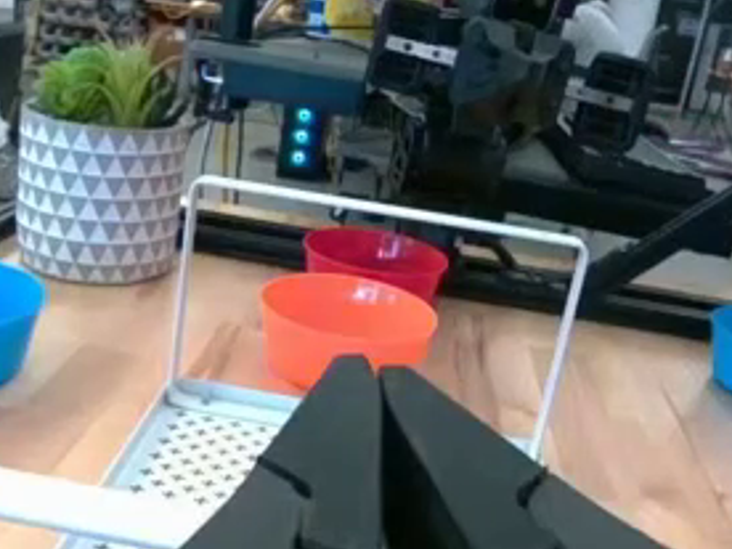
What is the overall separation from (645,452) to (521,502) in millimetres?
512

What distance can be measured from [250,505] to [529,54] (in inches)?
20.16

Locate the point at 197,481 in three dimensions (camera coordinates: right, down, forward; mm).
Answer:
(-81, 98, 408)

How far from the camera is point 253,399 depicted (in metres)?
0.493

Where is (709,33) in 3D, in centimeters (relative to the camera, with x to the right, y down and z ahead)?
(151.2, -107.1, 386.4)

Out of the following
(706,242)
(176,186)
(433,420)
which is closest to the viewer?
(433,420)

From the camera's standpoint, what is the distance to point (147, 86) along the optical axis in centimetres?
64.6

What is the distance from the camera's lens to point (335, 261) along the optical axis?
2.123 ft

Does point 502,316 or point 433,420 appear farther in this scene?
point 502,316

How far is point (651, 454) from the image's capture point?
546mm

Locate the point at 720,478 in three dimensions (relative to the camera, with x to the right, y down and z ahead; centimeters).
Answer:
(21.4, 12.3, 53.9)

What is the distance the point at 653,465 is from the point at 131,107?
441 mm

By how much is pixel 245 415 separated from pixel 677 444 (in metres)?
0.280

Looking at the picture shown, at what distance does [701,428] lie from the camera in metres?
0.595

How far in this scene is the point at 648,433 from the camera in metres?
0.572

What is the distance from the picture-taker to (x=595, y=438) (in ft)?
1.794

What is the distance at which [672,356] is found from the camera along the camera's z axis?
699 millimetres

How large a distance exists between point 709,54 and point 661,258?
11.574ft

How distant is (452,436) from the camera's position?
0.084 metres

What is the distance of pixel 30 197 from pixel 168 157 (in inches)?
4.31

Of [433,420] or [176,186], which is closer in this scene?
[433,420]

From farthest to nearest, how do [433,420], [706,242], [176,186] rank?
1. [706,242]
2. [176,186]
3. [433,420]
